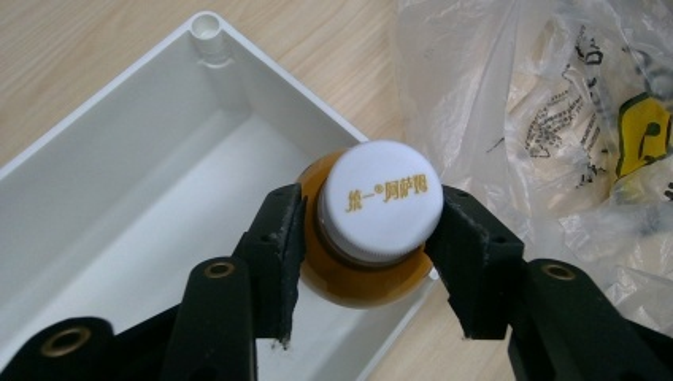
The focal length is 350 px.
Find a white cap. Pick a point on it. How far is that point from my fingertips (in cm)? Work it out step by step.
Where the fingertips would meet: at (365, 213), depth ≈ 11.4 cm
White cap: at (381, 197), depth ≈ 8.2 cm
Forward = object depth − fingertip depth = 8.2 − 11.4 = -3.2 cm
Right of the fingertips ≈ 0.1 cm
Down from the fingertips ≈ -0.6 cm
Distance = √(forward² + right² + down²) = √((-3.2)² + 0.1² + (-0.6)²) = 3.3 cm
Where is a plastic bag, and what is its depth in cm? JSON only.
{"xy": [564, 162], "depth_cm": 26.6}
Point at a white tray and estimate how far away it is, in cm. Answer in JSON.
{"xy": [137, 188], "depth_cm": 24.6}
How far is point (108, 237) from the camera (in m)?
0.24
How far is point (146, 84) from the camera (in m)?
0.20
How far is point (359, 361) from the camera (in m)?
0.21
